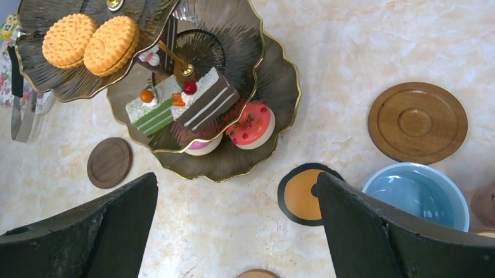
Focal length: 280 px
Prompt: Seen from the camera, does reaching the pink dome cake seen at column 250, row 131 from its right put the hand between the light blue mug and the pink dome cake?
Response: yes

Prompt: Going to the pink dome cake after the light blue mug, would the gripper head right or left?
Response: left

